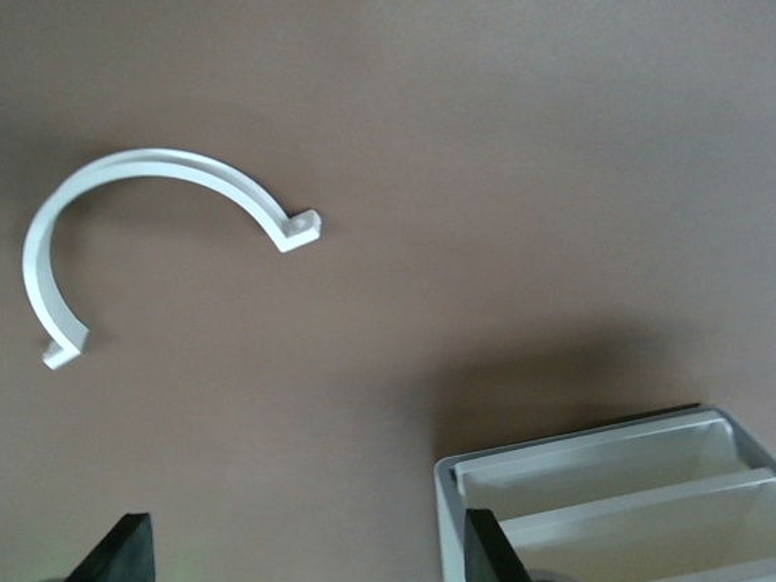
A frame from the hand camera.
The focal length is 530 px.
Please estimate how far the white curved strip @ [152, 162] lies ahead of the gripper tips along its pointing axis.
13.0 centimeters.

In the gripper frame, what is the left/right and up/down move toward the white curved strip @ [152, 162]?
9.3 centimeters to the left, 13.7 centimeters up.

